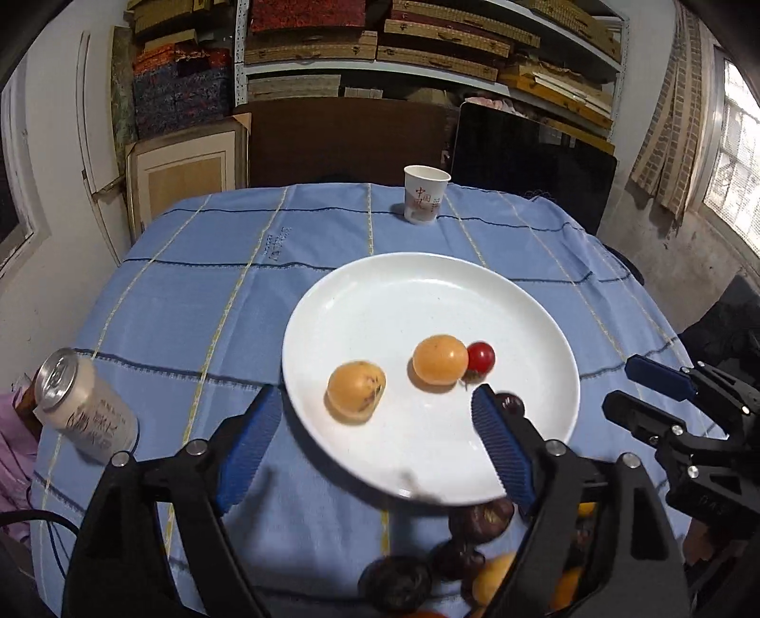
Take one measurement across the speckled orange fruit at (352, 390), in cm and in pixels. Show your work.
Real size: about 3.7 cm
Endpoints: (328, 379), (378, 402)
Size in pixels = sqrt((378 - 328)^2 + (402 - 379)^2) = 55 px
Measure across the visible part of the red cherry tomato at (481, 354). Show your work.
Real size: about 3.0 cm
Endpoints: (481, 341), (481, 377)
Size in pixels = 377 - 341 = 36 px
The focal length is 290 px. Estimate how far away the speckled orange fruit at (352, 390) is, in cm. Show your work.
Distance from the camera = focal length * real size / size in pixels = 290 * 3.7 / 55 = 19.5 cm
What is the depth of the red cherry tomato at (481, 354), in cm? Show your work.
Distance from the camera = focal length * real size / size in pixels = 290 * 3.0 / 36 = 24.2 cm
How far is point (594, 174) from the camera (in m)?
1.101
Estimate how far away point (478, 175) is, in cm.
112.7
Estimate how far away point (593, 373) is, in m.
0.259
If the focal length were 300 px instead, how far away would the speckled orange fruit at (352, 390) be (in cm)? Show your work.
Distance from the camera = focal length * real size / size in pixels = 300 * 3.7 / 55 = 20.2 cm
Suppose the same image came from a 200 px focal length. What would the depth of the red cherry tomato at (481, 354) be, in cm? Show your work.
Distance from the camera = focal length * real size / size in pixels = 200 * 3.0 / 36 = 16.7 cm
